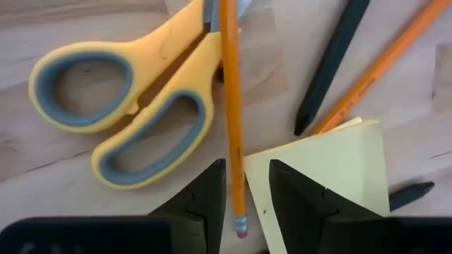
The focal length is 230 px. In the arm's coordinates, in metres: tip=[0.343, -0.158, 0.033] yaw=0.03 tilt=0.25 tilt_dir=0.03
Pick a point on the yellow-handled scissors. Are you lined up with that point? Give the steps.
Yellow-handled scissors: at (121, 106)
Where the gripper would land: (239, 153)
Offset right in the image: about -0.056 m
Offset up in the image: about 0.028 m
Image right, in the arm's axes = (cos(yaw), sin(yaw)) = (cos(0.03), sin(0.03)) = (1.000, 0.030)
Image up, in the arm's axes = (-sin(yaw), cos(yaw)) = (-0.030, 1.000)
Move = offset right * image right + offset up * image up = -0.056 * (1.000, 0.030) + 0.028 * (-0.030, 1.000) = (-0.057, 0.026) m
New position = tip + move = (0.343, -0.158) + (-0.057, 0.026) = (0.286, -0.132) m
Length of the move = sqrt((-0.057)^2 + 0.026^2) = 0.063 m
Lined up (within 0.02 m)? 0.063 >= 0.02, so no
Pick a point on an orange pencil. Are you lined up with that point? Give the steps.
Orange pencil: at (232, 106)
Where the gripper would land: (239, 153)
Offset right in the image: about -0.003 m
Offset up in the image: about 0.026 m
Image right, in the arm's axes = (cos(yaw), sin(yaw)) = (cos(0.03), sin(0.03)) = (1.000, 0.030)
Image up, in the arm's axes = (-sin(yaw), cos(yaw)) = (-0.030, 1.000)
Move = offset right * image right + offset up * image up = -0.003 * (1.000, 0.030) + 0.026 * (-0.030, 1.000) = (-0.004, 0.026) m
New position = tip + move = (0.343, -0.158) + (-0.004, 0.026) = (0.339, -0.132) m
Length of the move = sqrt((-0.004)^2 + 0.026^2) = 0.026 m
Lined up (within 0.02 m)? 0.026 >= 0.02, so no
